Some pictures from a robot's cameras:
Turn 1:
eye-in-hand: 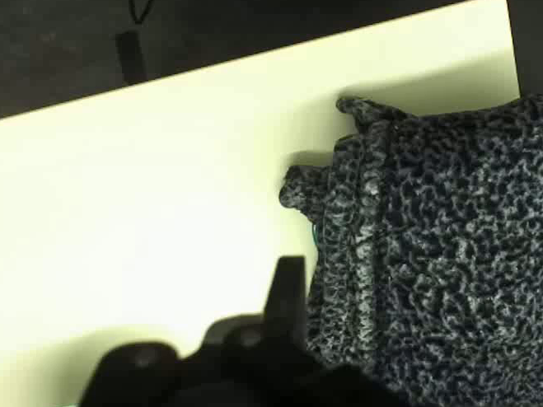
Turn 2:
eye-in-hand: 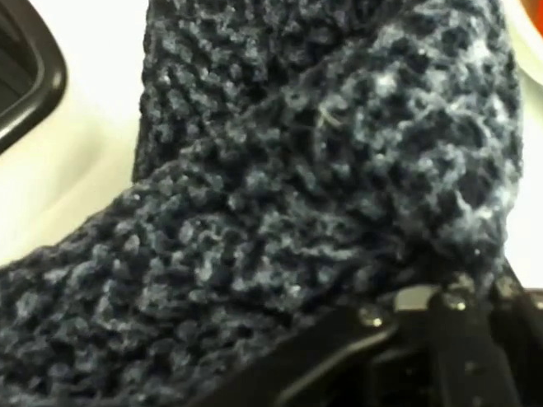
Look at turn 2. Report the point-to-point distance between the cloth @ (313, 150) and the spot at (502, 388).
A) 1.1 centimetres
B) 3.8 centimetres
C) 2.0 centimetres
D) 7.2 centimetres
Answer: D
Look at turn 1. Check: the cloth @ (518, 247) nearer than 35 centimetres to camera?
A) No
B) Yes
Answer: A
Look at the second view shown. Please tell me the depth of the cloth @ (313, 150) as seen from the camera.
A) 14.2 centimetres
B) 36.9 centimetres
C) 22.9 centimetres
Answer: A
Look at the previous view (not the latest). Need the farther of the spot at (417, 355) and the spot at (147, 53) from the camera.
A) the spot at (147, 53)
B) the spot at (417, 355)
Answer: A
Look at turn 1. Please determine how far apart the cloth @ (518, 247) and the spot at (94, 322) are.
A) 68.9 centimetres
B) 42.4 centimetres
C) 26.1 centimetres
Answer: B
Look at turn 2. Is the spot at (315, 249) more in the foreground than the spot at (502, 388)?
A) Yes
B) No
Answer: B
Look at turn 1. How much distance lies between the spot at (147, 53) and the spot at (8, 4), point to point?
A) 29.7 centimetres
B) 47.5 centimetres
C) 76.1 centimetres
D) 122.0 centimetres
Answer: A
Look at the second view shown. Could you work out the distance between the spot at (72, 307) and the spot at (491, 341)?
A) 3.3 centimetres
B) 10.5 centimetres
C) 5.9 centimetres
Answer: B
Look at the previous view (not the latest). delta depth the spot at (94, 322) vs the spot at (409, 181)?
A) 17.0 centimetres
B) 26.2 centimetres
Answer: A
